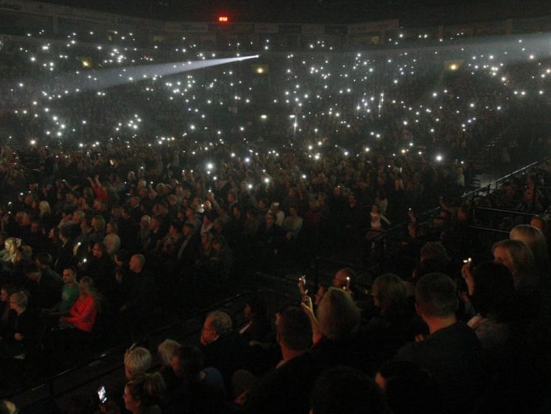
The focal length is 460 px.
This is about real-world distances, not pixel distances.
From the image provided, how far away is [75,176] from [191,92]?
66.2 feet

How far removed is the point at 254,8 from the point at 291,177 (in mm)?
22074

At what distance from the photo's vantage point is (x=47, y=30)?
25663 millimetres

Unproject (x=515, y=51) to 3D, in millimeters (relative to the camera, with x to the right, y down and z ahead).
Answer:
(14225, -9196, 26992)

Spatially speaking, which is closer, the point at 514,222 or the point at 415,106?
the point at 514,222

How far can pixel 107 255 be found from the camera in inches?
295

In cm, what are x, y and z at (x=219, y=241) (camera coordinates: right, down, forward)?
(-92, 56, 757)

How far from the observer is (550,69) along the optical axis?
2601 cm

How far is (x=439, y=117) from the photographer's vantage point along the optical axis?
82.7ft

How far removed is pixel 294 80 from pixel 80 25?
14.8m

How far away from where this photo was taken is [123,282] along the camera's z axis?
662 cm

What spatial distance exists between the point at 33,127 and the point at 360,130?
17388 millimetres

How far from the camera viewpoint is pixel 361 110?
1202 inches

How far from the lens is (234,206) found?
940 cm

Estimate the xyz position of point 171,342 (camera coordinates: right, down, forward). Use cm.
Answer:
(-89, 117, 400)

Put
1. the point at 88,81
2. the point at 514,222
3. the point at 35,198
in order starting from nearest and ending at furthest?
1. the point at 514,222
2. the point at 35,198
3. the point at 88,81

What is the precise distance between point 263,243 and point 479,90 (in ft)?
78.3

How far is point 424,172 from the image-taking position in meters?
12.9

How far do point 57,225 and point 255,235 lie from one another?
4.47m

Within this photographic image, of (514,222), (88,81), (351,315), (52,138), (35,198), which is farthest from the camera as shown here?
(88,81)

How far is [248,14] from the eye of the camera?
31.0 meters

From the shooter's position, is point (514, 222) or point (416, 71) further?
point (416, 71)

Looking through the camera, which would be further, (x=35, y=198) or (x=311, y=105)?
(x=311, y=105)
